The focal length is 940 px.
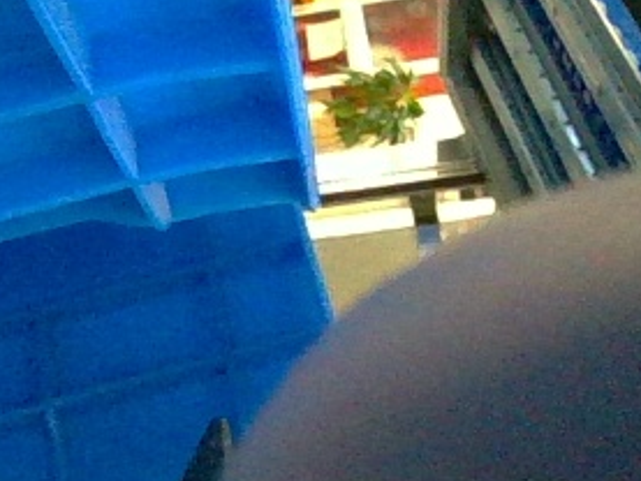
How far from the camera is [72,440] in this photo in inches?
9.71

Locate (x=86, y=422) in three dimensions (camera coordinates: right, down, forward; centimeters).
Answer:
(-6.3, 5.0, 24.8)

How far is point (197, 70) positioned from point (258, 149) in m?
0.024

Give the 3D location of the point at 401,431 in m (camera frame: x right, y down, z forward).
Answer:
(0.005, 0.013, 0.063)

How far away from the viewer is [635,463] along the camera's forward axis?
56 mm

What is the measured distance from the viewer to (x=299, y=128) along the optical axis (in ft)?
0.477

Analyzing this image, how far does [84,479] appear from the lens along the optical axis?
24.2 centimetres

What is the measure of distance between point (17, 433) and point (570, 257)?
21.4 cm

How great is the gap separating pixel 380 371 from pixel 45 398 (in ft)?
0.672

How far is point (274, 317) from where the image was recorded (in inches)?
10.16

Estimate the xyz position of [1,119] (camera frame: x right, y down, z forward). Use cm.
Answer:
(-4.4, -1.7, 12.5)

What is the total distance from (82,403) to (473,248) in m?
0.200

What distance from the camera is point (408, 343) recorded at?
0.067 metres

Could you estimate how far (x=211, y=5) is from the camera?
0.406 ft

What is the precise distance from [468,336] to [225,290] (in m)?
0.201

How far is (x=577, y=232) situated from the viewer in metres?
0.067

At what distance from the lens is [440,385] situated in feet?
0.207

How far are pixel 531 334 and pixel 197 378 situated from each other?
0.649 ft
